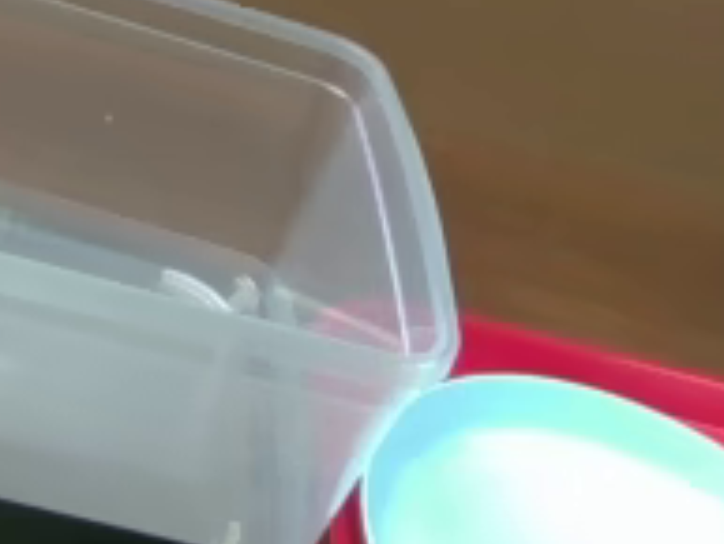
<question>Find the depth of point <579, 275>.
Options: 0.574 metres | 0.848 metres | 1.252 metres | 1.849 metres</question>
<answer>0.574 metres</answer>
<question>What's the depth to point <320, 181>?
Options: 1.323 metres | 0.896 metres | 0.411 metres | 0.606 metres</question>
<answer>0.411 metres</answer>
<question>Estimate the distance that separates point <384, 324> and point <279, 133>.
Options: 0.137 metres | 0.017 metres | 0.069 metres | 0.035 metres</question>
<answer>0.137 metres</answer>
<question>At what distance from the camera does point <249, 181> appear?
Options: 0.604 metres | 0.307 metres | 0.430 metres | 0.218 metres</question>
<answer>0.430 metres</answer>
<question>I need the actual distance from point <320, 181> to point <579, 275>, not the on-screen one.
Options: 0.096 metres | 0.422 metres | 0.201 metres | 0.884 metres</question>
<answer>0.201 metres</answer>
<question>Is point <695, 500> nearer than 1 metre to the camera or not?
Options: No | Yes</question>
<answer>Yes</answer>
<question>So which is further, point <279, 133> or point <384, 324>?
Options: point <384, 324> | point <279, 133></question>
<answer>point <279, 133></answer>
